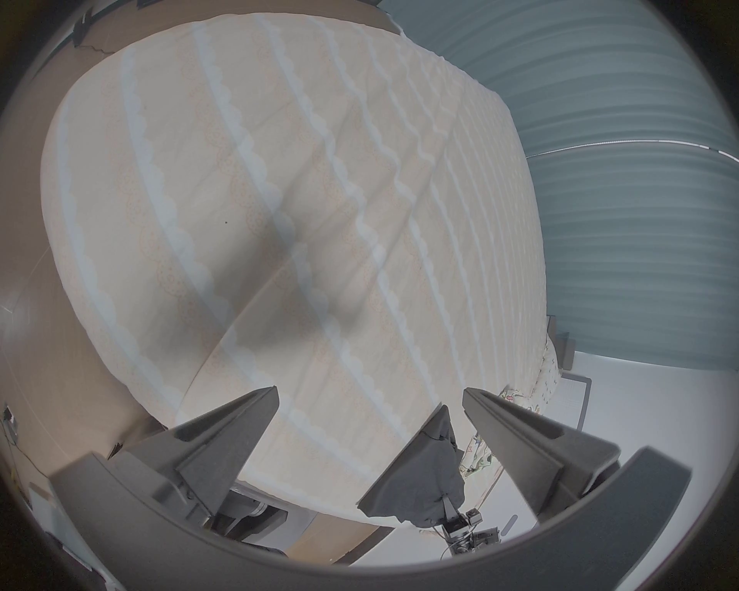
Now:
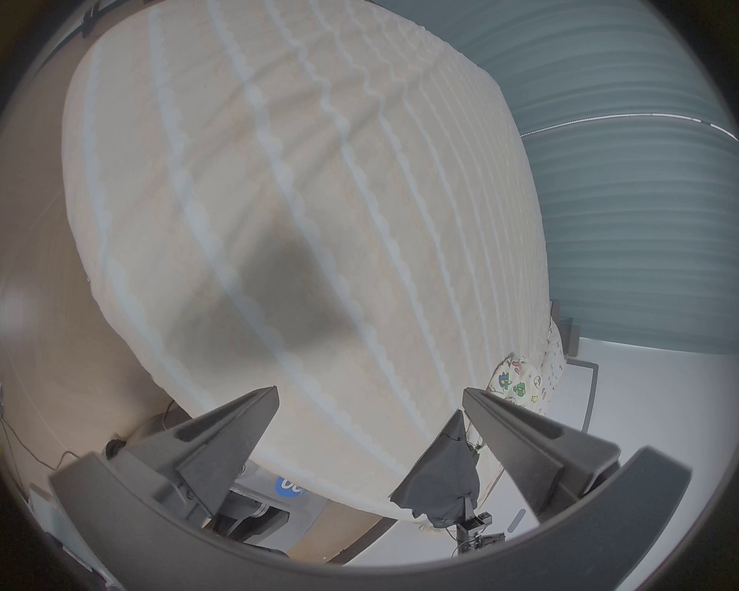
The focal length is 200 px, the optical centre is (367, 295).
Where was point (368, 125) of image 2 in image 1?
[401, 239]
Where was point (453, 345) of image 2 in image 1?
[456, 403]
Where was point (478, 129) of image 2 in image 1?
[493, 183]
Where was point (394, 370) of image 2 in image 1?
[411, 436]
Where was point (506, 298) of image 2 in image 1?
[505, 344]
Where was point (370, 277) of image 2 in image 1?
[398, 384]
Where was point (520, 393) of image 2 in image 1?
hidden
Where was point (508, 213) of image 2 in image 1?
[513, 263]
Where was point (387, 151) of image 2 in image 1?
[417, 263]
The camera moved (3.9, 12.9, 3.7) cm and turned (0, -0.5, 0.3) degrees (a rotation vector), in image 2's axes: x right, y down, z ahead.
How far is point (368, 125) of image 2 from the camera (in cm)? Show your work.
In image 1: (401, 239)
Lens distortion: too large to triangulate
Depth by eye ≈ 18.4 cm
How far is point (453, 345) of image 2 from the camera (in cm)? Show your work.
In image 1: (456, 403)
Lens distortion: too large to triangulate
Depth by eye ≈ 30.6 cm
